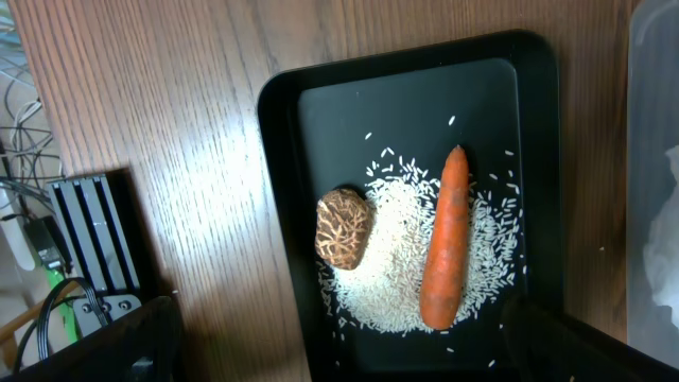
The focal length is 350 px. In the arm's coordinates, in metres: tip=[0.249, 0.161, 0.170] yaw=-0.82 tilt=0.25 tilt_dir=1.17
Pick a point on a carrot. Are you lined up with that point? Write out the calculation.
Carrot: pixel (446, 233)
Where the gripper would land: (365, 184)
Error right in the picture ≈ 0.060 m
Error up in the picture ≈ -0.030 m
Picture right, in the arm's axes = (cos(yaw), sin(yaw)) = (cos(-0.82), sin(-0.82)) = (0.682, -0.731)
Picture up, in the arm's axes = (-sin(yaw), cos(yaw)) = (0.731, 0.682)
Move = error right × picture right + error up × picture up = 0.060 × (0.682, -0.731) + (-0.030) × (0.731, 0.682) = (0.019, -0.064) m
Goal = tip + move = (0.249, 0.161) + (0.019, -0.064) = (0.268, 0.097) m
Length of the move = √(0.019² + (-0.064)²) = 0.067 m
Lined up (within 0.02 m)? 0.067 ≥ 0.02, so no
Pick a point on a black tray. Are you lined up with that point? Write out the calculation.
Black tray: pixel (281, 213)
Where the gripper would land: (365, 184)
Error right in the picture ≈ -0.059 m
Error up in the picture ≈ -0.018 m
Picture right, in the arm's axes = (cos(yaw), sin(yaw)) = (cos(-0.82), sin(-0.82)) = (0.682, -0.731)
Picture up, in the arm's axes = (-sin(yaw), cos(yaw)) = (0.731, 0.682)
Move = error right × picture right + error up × picture up = -0.059 × (0.682, -0.731) + (-0.018) × (0.731, 0.682) = (-0.053, 0.031) m
Goal = tip + move = (0.249, 0.161) + (-0.053, 0.031) = (0.196, 0.192) m
Length of the move = √((-0.053)² + 0.031²) = 0.061 m
Lined up (within 0.02 m)? 0.061 ≥ 0.02, so no
